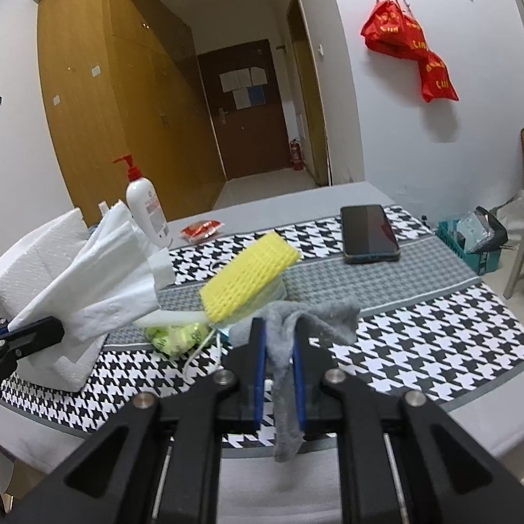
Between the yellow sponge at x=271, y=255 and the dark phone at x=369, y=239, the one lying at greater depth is the dark phone.
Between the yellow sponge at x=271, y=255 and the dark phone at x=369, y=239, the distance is 156 mm.
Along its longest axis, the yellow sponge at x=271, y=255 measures 110 mm.
